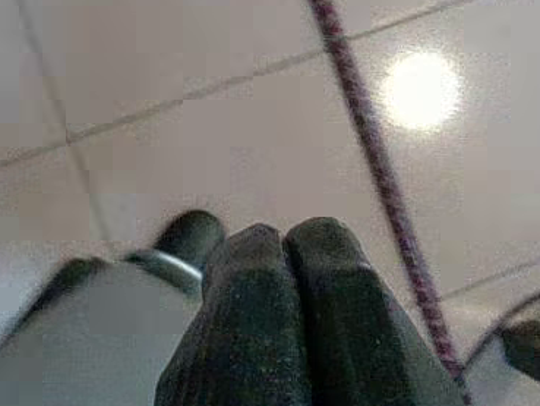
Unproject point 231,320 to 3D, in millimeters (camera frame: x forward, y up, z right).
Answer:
(64, -13, -4)

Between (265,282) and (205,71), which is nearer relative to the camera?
(265,282)

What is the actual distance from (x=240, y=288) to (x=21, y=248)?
623 mm

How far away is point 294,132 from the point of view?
0.658 metres

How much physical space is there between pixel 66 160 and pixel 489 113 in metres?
0.474

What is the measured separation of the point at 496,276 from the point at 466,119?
7.15 inches

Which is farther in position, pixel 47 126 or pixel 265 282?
pixel 47 126

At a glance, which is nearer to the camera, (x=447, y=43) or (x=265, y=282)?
(x=265, y=282)

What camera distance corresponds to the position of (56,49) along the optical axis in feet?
2.042

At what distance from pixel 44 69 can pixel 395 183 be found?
406 mm

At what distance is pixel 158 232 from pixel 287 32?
0.262 metres

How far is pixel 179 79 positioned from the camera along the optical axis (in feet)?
2.096

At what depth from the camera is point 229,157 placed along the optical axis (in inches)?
25.62

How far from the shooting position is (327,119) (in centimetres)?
66.2

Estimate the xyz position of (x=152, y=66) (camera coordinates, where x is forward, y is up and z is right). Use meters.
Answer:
(0.635, 0.148, -0.129)

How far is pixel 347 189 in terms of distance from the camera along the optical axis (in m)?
0.668

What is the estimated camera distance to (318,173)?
664 millimetres

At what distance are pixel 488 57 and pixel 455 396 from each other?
67.6 cm

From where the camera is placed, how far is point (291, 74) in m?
0.655

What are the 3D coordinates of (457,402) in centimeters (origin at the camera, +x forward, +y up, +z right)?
(6.4, -2.1, 2.0)

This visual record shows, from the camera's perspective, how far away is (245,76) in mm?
648
